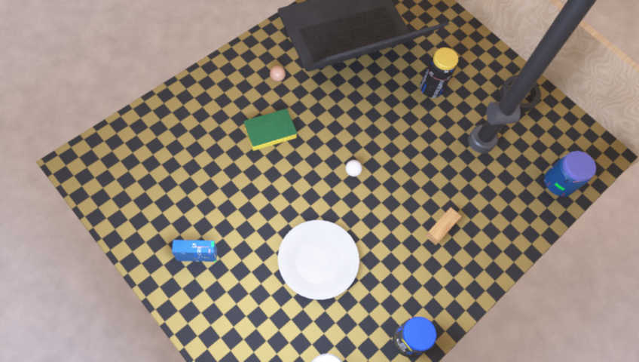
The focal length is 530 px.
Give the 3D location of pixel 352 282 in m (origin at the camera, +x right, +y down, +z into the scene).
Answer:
(0.072, 0.224, 1.176)

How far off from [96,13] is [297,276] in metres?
1.70

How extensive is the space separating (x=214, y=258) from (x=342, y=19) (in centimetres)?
75.6

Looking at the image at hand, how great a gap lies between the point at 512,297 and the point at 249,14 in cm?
159.0

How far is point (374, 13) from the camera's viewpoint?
1.50 metres

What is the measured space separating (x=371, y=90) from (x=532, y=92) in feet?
1.45

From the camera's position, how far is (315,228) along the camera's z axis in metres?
1.23

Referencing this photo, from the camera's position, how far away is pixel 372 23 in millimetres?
1485

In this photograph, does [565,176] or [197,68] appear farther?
[197,68]

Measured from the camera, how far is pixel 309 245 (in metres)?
1.22

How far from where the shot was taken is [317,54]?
142.8cm

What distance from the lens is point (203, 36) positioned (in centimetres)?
227.7

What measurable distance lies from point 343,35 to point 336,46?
0.04 m

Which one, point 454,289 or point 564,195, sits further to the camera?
point 564,195

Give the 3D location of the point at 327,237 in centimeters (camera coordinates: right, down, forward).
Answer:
(1.8, 13.1, 122.7)

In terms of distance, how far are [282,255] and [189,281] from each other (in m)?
0.21

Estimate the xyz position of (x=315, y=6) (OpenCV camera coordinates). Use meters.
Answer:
(-0.012, -0.490, 1.494)

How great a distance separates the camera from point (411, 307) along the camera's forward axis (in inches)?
46.63

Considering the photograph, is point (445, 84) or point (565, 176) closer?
point (565, 176)

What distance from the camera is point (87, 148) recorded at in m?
1.28

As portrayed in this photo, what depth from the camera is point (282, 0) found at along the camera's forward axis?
2.39 metres
